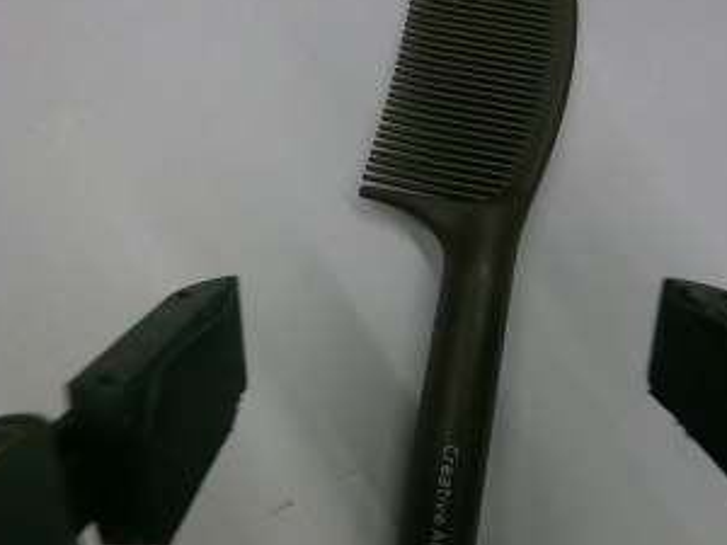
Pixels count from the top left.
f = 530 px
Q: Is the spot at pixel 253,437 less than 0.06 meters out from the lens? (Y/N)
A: N.
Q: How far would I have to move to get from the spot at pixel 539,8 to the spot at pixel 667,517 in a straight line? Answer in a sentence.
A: The spot at pixel 667,517 lies at a distance from the spot at pixel 539,8 of about 0.153 meters.
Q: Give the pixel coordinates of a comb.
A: 473,226
